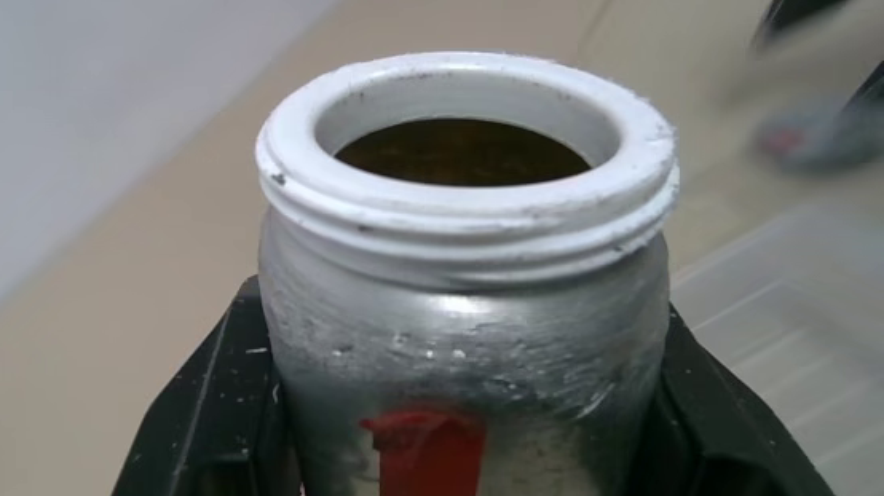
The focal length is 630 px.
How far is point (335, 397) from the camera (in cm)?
6.1
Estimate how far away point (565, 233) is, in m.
0.053
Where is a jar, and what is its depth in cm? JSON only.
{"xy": [463, 283], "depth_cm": 5.3}
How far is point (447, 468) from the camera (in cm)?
6.0
